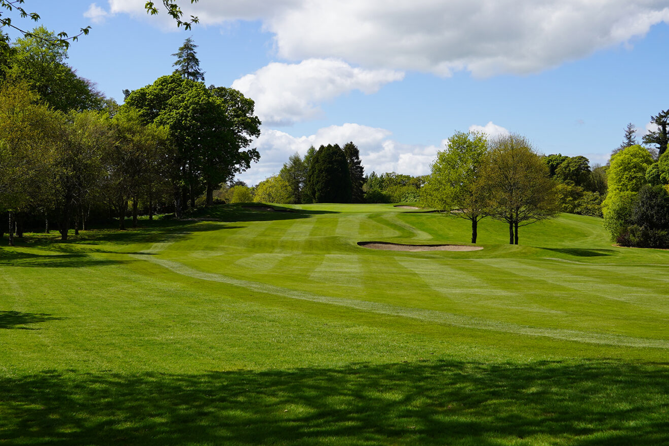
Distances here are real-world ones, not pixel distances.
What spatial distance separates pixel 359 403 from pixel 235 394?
6.03 ft

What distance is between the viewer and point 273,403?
27.7 ft

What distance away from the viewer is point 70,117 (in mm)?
54449

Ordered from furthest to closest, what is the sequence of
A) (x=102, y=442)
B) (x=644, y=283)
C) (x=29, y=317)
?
(x=644, y=283), (x=29, y=317), (x=102, y=442)

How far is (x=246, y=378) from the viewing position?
994cm

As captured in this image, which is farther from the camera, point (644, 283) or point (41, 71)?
point (644, 283)

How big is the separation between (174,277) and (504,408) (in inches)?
847

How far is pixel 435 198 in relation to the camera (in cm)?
5579

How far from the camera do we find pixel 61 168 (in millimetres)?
44513

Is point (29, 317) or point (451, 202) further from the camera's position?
point (451, 202)

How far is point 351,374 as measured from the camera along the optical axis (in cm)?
1011

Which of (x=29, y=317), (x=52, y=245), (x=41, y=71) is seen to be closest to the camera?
(x=41, y=71)

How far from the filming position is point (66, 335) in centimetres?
1396

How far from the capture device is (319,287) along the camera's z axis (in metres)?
24.0

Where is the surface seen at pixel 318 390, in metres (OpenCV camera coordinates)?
(-0.21, 2.45, 9.10)

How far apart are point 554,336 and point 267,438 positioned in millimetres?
9136

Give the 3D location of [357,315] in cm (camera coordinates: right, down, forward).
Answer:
(69, 257, 1725)

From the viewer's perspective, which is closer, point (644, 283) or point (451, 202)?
point (644, 283)

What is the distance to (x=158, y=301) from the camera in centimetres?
1960

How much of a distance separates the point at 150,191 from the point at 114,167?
5896 mm

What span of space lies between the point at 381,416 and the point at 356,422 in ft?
1.34

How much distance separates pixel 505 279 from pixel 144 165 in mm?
41040

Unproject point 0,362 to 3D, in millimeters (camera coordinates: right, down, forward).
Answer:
(-5975, 2480, 11269)
